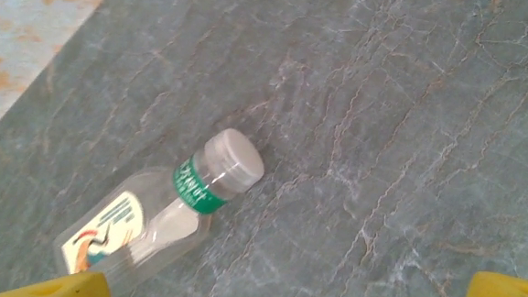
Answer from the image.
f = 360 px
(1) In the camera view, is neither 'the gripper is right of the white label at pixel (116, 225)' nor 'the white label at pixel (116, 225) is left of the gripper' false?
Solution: yes
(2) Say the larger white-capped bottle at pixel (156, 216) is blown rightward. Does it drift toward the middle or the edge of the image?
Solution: the middle
